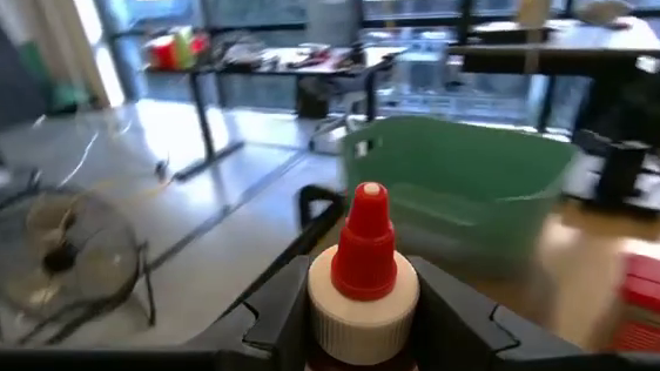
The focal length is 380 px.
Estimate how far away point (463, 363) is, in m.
0.068
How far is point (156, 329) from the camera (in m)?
1.530
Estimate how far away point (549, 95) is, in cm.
238.3
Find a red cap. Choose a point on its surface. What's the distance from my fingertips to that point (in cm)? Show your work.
Where the fingertips would meet: at (355, 273), depth ≈ 11.0 cm
Red cap: at (362, 274), depth ≈ 8.6 cm
Forward = object depth - fingertip depth = 8.6 - 11.0 = -2.4 cm
Right of the fingertips ≈ -0.1 cm
Down from the fingertips ≈ -0.4 cm
Distance = √(forward² + right² + down²) = √((-2.4)² + (-0.1)² + (-0.4)²) = 2.4 cm
